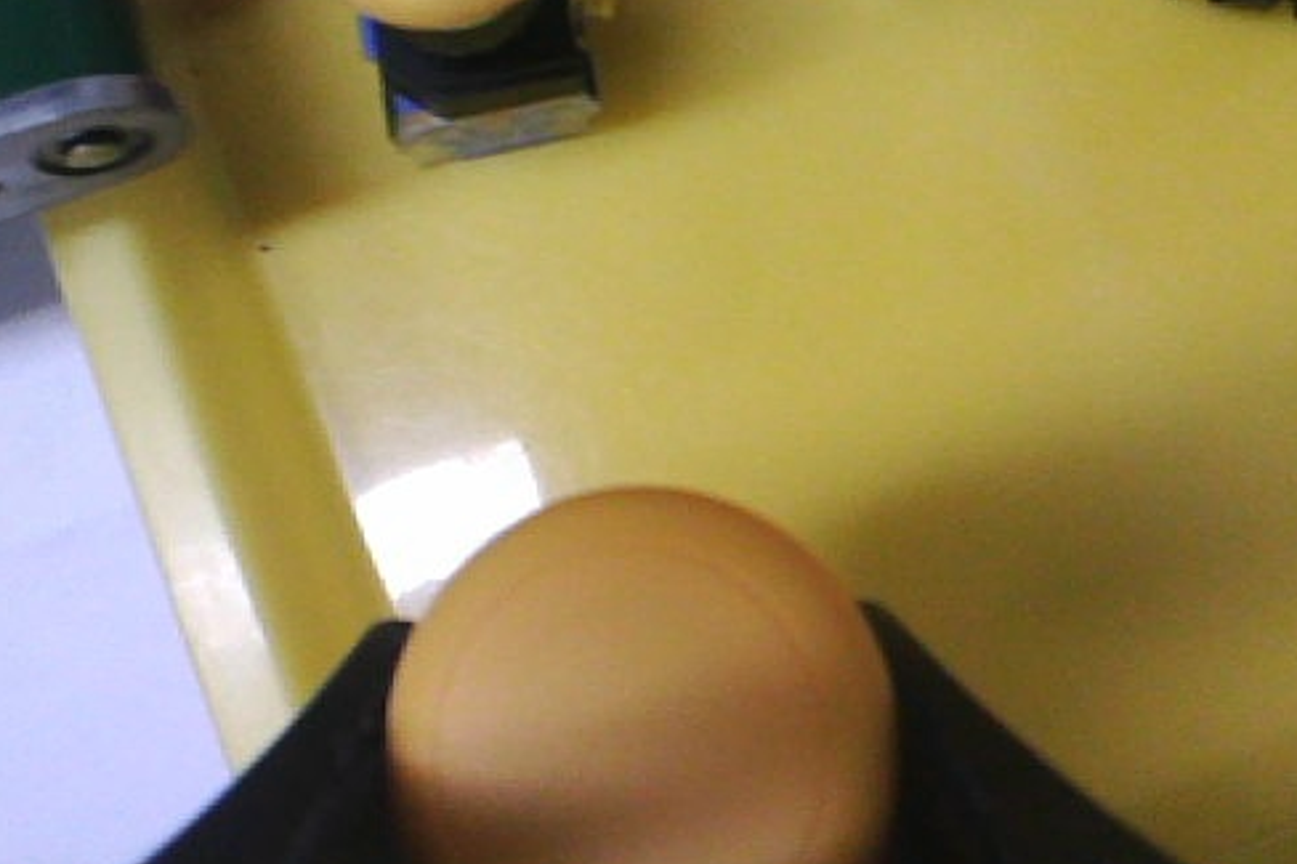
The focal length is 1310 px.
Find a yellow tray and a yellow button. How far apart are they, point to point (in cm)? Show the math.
Yellow tray: at (1045, 280), depth ≈ 23.8 cm
Yellow button: at (644, 719), depth ≈ 8.6 cm
Gap in the image plane ≈ 8.5 cm
Depth gap = 23.8 − 8.6 = 15.2 cm
Straight-line distance = √(gap in the image plane² + depth gap²) = √(8.5² + 15.2²) = 17.4 cm
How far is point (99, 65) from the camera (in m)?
0.177
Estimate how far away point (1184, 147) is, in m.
0.241
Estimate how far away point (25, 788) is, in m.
0.230
